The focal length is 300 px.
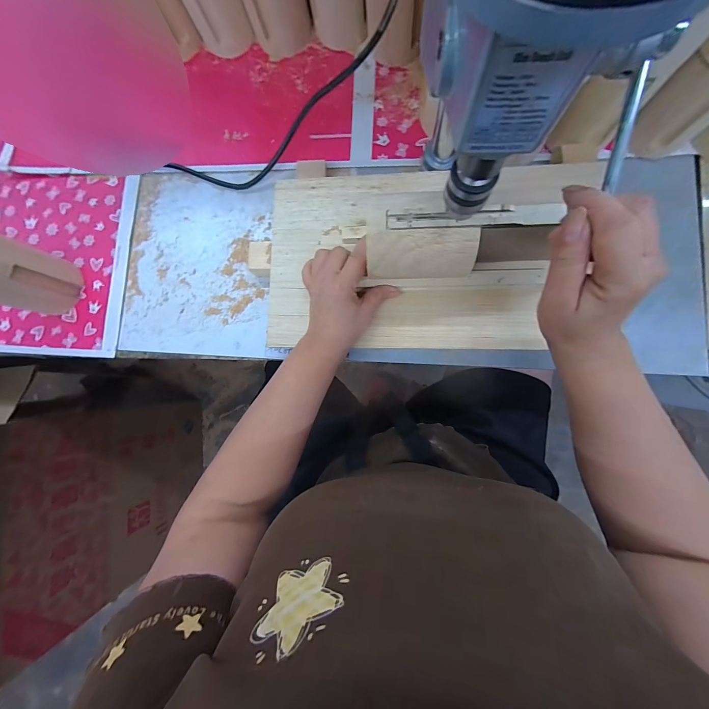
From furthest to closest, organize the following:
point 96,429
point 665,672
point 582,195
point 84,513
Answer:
point 96,429
point 84,513
point 582,195
point 665,672

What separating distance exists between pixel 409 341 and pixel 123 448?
2.806 ft

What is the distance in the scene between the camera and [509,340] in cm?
32.0

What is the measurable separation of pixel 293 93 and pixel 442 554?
0.562 m

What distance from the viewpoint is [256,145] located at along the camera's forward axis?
419mm

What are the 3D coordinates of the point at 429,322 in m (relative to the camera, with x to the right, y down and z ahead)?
(0.085, -0.037, 0.338)

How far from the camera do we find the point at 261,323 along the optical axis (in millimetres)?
390

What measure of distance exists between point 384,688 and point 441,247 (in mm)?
277

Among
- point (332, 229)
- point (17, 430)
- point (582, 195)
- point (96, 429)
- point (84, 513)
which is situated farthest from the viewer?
point (96, 429)

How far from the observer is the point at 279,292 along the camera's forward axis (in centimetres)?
36.0

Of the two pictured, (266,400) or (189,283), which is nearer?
(266,400)

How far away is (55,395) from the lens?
1.072 m

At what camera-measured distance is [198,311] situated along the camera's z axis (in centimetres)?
40.3

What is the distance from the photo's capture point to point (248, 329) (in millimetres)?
391

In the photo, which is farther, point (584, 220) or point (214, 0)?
point (214, 0)

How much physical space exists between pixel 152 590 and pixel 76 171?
58.9 centimetres

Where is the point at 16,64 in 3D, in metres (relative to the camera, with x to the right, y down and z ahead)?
(-0.815, -0.700, 0.720)

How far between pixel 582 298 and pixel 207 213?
451 mm

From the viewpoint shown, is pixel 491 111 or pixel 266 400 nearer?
pixel 491 111

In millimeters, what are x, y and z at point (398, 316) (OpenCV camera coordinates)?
(50, -43, 342)

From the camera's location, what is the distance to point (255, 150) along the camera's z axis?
41.8cm

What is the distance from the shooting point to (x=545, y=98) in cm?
13.1

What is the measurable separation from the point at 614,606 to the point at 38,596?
2.990 ft
